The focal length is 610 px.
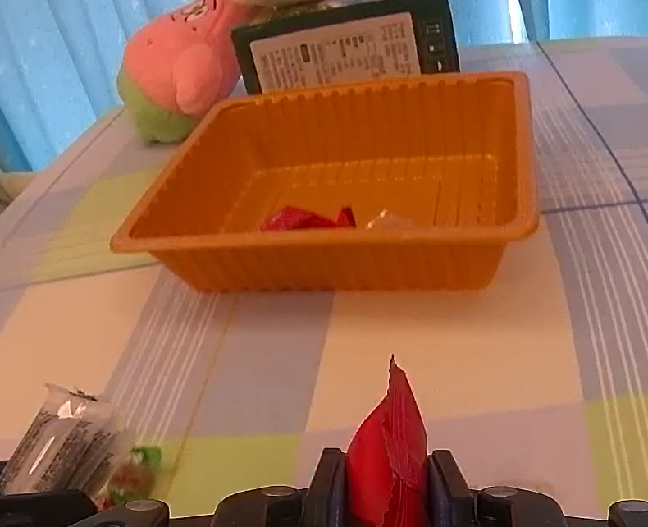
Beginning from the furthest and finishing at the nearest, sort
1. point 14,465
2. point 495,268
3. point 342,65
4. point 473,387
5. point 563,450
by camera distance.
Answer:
point 342,65
point 495,268
point 473,387
point 563,450
point 14,465

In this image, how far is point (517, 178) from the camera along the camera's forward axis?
1.160 feet

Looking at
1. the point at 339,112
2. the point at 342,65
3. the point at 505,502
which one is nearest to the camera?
the point at 505,502

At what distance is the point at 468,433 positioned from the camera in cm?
29.7

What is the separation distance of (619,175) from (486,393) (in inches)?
9.51

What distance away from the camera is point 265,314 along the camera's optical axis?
412 mm

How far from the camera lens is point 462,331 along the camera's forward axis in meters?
0.35

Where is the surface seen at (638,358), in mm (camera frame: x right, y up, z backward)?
(172, -50, -303)

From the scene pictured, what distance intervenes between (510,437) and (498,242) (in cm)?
10.3

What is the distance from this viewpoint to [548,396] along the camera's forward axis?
0.30 m

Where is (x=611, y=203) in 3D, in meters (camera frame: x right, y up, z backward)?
(0.211, 0.047, -0.418)

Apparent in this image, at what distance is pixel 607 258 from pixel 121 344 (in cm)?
34.3

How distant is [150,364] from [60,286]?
16.8cm

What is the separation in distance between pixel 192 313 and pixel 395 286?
148 millimetres

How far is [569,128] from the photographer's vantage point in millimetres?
521

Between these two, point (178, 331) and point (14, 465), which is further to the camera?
point (178, 331)

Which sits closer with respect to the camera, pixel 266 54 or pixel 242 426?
pixel 242 426

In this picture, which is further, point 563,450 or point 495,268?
point 495,268

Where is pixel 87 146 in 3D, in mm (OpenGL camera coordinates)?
(-322, 162, -781)

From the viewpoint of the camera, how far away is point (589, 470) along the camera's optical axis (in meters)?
0.26

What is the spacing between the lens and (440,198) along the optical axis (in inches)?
18.32

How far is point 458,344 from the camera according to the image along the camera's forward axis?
13.68 inches

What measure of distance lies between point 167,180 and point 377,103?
184 millimetres
